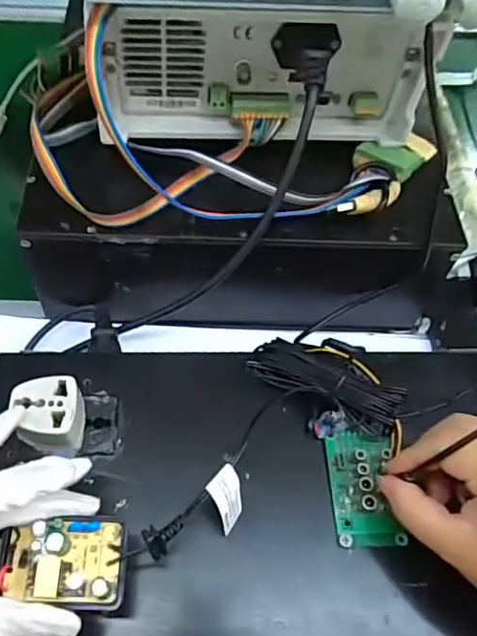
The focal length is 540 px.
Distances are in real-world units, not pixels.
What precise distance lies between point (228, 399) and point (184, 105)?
20.4cm

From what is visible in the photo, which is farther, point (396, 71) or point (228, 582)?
point (396, 71)

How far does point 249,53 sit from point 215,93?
0.110 feet

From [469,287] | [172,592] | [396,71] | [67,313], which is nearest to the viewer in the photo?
[172,592]

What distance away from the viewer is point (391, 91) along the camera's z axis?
0.39 metres

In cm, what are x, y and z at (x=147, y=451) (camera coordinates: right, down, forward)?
(-5.7, 8.3, 33.0)

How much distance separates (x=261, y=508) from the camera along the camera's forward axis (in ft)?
1.05

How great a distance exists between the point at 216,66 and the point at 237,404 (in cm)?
21.8

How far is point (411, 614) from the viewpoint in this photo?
0.976ft

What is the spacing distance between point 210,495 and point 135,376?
11.2cm

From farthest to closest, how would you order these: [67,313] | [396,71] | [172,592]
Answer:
[67,313] > [396,71] > [172,592]

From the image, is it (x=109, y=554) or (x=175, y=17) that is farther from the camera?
(x=175, y=17)

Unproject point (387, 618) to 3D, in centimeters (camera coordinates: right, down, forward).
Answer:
(8.1, 16.4, 29.6)

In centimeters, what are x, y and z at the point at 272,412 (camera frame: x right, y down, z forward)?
(2.1, 6.0, 34.8)

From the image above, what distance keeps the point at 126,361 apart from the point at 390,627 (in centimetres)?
22.2

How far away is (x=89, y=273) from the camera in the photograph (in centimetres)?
42.0

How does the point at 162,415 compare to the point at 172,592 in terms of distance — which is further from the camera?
the point at 162,415

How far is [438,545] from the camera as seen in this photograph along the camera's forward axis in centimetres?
27.5

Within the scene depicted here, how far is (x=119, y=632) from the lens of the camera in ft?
0.93

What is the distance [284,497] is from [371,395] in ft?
0.26

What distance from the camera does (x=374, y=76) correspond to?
14.72 inches

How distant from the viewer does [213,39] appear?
344 millimetres

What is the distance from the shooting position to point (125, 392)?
35.0cm
